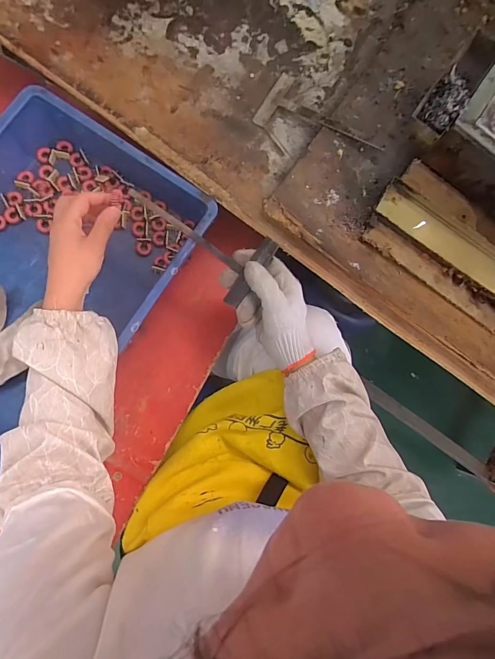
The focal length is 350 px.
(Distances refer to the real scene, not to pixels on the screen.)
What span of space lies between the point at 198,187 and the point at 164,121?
0.099 metres

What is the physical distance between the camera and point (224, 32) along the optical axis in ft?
1.653

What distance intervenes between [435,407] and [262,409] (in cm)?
106.8

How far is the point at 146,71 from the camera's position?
478 millimetres

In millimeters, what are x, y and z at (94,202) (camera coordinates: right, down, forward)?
(-179, -150, 416)

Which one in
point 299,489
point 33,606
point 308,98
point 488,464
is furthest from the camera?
point 488,464

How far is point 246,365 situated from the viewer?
503 mm

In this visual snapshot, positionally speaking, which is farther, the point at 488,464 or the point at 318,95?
the point at 488,464

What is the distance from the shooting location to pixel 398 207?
48.2 centimetres

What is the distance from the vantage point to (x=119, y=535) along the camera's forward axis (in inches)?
18.73

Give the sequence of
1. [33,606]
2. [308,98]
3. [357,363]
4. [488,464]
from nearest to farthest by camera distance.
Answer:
1. [33,606]
2. [308,98]
3. [488,464]
4. [357,363]

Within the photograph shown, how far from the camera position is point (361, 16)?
541 mm

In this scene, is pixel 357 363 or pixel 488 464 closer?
pixel 488 464

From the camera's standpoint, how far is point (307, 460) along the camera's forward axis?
0.455 meters

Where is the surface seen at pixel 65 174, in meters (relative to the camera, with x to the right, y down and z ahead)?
(-0.264, -0.225, 0.514)

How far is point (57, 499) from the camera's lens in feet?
0.996

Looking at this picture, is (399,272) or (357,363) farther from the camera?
(357,363)

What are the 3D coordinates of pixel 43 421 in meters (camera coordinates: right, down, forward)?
(-0.200, 0.091, 0.348)

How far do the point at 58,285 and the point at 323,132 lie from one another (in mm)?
392

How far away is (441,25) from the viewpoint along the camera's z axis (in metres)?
0.531

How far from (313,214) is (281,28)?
298 mm

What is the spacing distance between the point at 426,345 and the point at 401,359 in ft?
2.829

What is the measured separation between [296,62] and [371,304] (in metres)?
0.369
